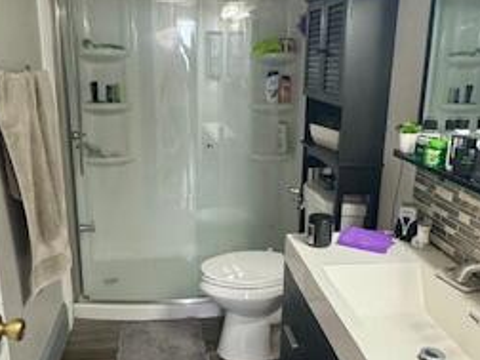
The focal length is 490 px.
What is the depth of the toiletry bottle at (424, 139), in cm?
157.8
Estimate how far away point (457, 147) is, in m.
1.454
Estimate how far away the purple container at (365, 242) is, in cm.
169.7
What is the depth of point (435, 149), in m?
1.507
